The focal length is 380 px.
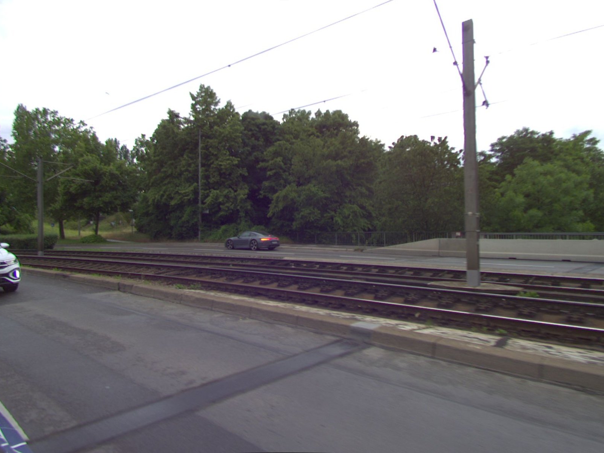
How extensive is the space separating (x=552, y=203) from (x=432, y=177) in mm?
7052

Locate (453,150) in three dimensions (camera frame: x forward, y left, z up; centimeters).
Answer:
(2520, -990, 489)

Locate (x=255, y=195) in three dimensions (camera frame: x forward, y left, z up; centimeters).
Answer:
(4311, 543, 342)

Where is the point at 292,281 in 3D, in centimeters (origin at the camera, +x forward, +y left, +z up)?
(995, 26, -140)

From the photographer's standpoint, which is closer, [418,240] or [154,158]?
[418,240]

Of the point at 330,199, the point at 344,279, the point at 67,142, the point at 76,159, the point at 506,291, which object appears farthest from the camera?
the point at 67,142

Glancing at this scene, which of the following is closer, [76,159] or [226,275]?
[226,275]

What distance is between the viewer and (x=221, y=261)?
17216 millimetres

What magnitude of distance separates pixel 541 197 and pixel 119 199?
39.5 m

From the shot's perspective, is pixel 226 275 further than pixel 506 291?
Yes

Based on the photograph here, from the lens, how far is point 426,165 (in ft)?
76.5

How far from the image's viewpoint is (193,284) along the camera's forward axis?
33.2ft

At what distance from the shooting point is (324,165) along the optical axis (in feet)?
102

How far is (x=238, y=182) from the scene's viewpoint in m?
35.6

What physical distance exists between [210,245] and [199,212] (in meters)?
4.76

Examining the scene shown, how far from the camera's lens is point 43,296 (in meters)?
8.60

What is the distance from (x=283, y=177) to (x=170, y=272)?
75.8ft

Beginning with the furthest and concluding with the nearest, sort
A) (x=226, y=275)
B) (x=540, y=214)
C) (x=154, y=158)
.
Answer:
(x=154, y=158)
(x=540, y=214)
(x=226, y=275)

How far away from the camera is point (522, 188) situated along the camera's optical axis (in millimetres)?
24321

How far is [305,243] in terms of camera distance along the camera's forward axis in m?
32.1

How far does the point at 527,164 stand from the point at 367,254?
52.7 ft

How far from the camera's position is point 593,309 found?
6.26 meters

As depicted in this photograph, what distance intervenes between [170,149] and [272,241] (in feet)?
75.8
